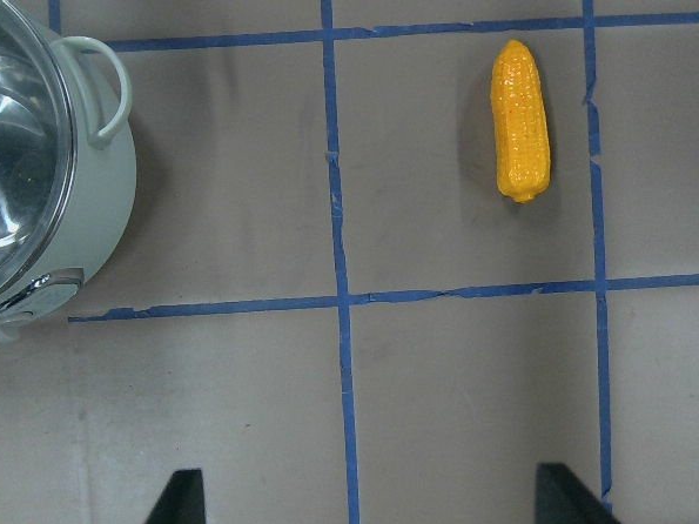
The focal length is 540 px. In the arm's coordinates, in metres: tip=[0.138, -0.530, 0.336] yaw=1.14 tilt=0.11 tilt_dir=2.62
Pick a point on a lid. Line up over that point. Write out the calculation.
Lid: at (11, 147)
Going straight down, the gripper lands at: (337, 353)
Offset right in the picture ≈ -0.237 m
Offset up in the picture ≈ 0.167 m
Picture right, in the arm's axes = (cos(yaw), sin(yaw)) = (cos(1.14), sin(1.14)) = (0.418, 0.909)
Picture up, in the arm's axes = (-sin(yaw), cos(yaw)) = (-0.909, 0.418)
Move = offset right * picture right + offset up * picture up = -0.237 * (0.418, 0.909) + 0.167 * (-0.909, 0.418) = (-0.251, -0.146) m
Target = tip + move = (0.138, -0.530) + (-0.251, -0.146) = (-0.113, -0.676) m
Distance to move = sqrt((-0.251)^2 + (-0.146)^2) = 0.290 m
Lined up before the move (within 0.02 m)? 0.290 >= 0.02, so no
